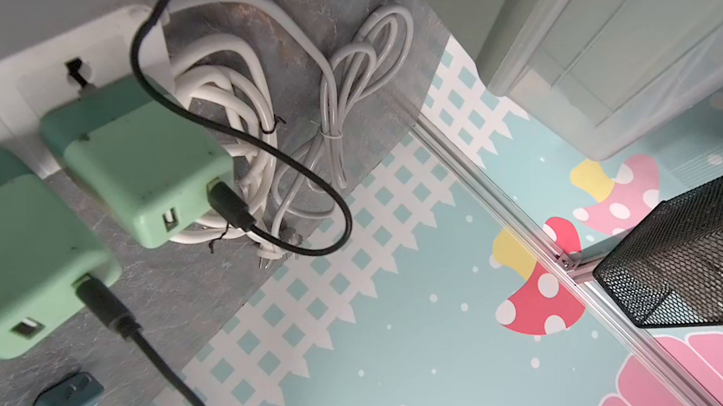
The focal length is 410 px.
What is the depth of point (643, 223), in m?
0.505
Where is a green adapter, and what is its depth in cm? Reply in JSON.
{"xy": [135, 153], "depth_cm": 13.5}
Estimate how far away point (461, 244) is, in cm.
83.0
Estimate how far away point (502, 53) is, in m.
0.281
